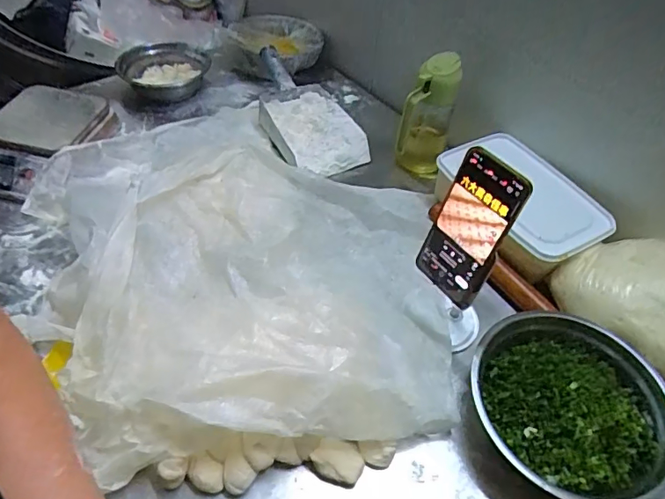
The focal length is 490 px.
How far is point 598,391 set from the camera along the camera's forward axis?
51.2 centimetres

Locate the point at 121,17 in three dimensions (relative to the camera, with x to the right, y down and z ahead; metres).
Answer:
(-0.460, -0.507, 1.070)

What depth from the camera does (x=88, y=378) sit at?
0.462 m

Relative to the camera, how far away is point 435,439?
0.529 metres

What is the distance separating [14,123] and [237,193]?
42.4 cm

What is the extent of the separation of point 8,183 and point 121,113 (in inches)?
9.87

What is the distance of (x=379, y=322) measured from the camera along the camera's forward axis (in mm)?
569

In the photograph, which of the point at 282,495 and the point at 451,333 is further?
the point at 451,333

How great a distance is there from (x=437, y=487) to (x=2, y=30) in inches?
42.92

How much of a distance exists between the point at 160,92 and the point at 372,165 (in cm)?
42.1

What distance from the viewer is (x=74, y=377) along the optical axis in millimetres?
467

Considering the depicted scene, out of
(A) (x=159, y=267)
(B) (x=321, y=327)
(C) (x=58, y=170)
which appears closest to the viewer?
(B) (x=321, y=327)

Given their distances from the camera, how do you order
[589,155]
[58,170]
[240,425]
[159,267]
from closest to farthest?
[240,425]
[159,267]
[58,170]
[589,155]

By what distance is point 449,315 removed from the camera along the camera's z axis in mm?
622

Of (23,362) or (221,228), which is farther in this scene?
(221,228)

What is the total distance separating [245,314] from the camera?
21.36 inches

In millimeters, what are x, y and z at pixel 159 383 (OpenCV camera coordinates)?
(-166, 128, 470)

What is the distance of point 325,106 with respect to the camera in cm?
86.5

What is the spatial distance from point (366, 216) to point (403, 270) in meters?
0.102

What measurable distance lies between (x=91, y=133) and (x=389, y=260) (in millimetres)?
510

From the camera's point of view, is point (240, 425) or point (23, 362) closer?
point (23, 362)

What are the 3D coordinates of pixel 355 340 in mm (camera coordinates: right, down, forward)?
(25, 97, 525)

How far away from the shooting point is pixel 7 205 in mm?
703
